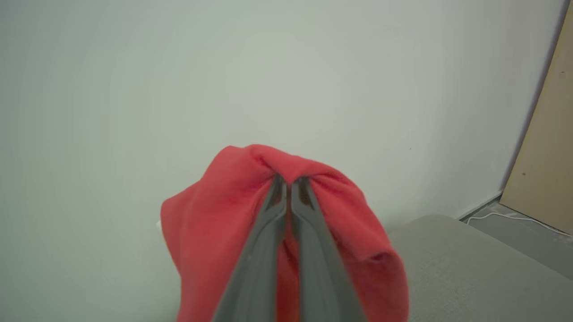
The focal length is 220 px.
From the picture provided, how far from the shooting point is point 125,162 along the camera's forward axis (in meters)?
0.359

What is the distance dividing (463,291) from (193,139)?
0.601 meters

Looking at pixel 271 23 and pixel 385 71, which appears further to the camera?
pixel 385 71

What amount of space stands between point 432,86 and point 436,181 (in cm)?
32.5

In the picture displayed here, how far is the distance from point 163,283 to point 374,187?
1.848 ft

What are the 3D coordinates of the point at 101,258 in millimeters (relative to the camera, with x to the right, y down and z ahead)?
(-344, 193, 391)

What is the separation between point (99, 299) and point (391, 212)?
29.76 inches

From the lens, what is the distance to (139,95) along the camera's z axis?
0.338m

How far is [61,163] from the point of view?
0.325 m

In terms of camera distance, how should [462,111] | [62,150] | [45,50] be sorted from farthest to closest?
[462,111], [62,150], [45,50]

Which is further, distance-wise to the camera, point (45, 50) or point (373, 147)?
point (373, 147)

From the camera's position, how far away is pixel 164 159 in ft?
1.250

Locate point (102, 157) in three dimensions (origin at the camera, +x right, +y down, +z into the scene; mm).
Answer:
(-297, 4, 344)

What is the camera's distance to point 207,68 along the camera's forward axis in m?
0.362

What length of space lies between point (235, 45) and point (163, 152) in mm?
222

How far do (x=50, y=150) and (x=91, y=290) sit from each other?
0.285 m

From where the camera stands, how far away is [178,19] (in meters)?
0.326

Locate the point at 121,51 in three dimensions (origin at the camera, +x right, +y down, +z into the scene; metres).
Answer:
(-0.242, -0.153, 0.312)

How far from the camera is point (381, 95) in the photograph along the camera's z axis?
1.687 ft

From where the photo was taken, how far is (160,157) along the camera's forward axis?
1.236ft

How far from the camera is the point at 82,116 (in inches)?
12.50

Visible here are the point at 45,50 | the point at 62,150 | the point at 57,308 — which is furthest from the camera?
the point at 57,308
